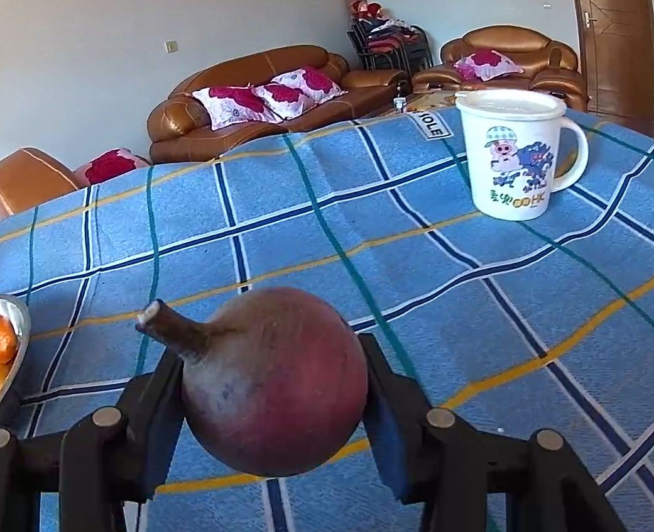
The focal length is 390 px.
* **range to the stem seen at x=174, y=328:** 8 cm.
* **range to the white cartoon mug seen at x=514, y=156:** 27 cm.
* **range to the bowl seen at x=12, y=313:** 25 cm.
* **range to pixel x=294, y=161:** 38 cm.
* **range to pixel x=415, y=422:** 8 cm.
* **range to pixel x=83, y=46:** 187 cm.
